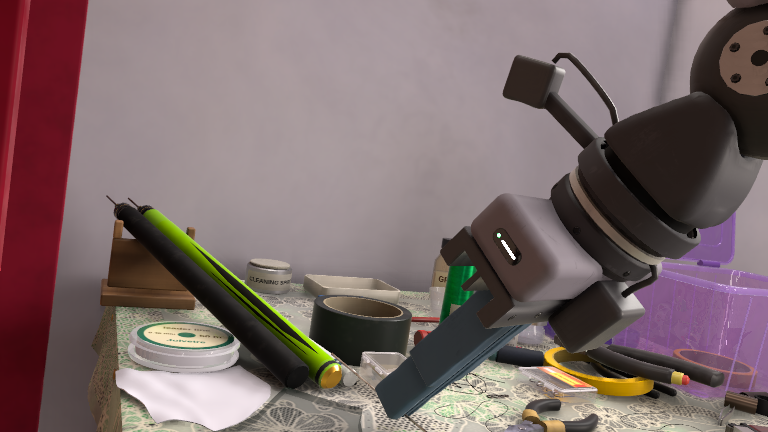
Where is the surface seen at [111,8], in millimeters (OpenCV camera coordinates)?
(-328, -249, 759)

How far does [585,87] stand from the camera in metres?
1.057

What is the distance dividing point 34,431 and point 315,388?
30.5 centimetres

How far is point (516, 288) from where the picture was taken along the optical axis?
282 millimetres

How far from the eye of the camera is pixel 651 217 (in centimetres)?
27.9

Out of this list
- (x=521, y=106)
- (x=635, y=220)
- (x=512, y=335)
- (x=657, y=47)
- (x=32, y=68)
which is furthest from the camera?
(x=657, y=47)

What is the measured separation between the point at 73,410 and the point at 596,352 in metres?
0.638

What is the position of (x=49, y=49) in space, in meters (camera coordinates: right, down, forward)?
(-0.292, -0.146, 0.552)

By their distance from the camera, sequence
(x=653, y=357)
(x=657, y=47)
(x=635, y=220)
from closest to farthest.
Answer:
(x=635, y=220), (x=653, y=357), (x=657, y=47)

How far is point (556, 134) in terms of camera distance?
41.16 inches

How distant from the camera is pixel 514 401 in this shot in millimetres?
512

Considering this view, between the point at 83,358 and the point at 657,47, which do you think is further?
the point at 657,47

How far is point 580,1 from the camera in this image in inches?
40.58

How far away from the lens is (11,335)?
0.568m

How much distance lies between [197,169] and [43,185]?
26.8cm

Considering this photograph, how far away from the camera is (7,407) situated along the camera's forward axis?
22.62 inches

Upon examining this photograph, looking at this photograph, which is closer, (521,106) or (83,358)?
(83,358)

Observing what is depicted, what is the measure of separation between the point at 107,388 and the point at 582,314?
0.404 meters

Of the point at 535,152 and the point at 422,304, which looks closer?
the point at 422,304

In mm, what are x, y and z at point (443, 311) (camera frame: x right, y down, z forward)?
(56, 90, 594)

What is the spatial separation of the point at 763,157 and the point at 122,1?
0.723 meters

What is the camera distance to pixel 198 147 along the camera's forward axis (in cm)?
81.9

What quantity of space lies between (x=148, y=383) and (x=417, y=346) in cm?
18.7
